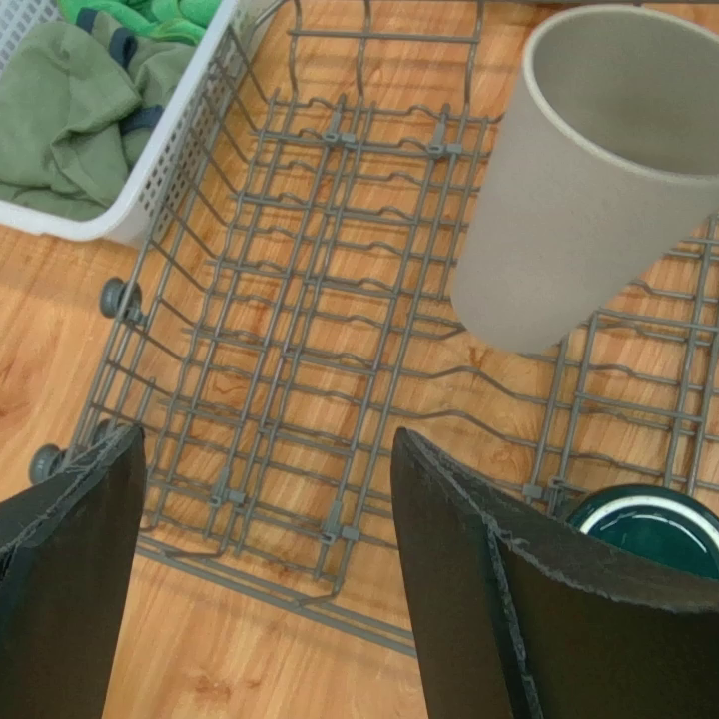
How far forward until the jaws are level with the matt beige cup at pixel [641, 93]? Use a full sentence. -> The axial distance from the jaws to the matt beige cup at pixel [641, 93] is 0.167 m.
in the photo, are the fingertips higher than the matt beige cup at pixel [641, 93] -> No.
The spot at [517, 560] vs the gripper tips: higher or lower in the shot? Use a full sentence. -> The spot at [517, 560] is lower in the shot.
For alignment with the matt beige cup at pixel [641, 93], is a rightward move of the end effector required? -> Yes
